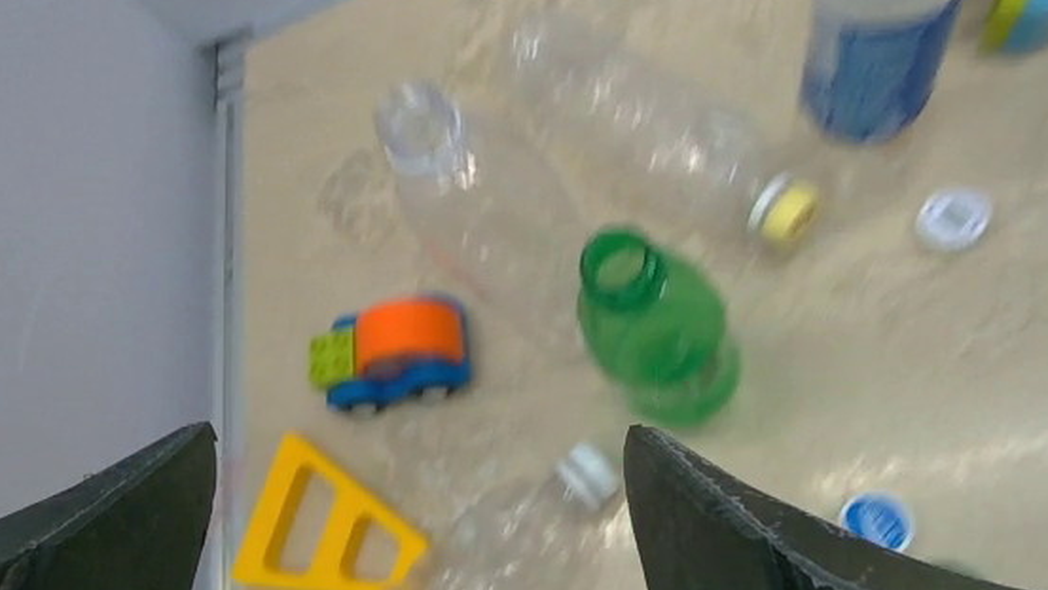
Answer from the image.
[request] Starting at the bottle cap near (x=878, y=518) in the picture, which horizontal direction leads toward the green bottle near (x=650, y=313), left or right?
[reply] left
[request] From the camera's view, would pushing the white cap near (x=588, y=475) on its right side make it slide toward the bottle cap near (x=878, y=518)?
[reply] no
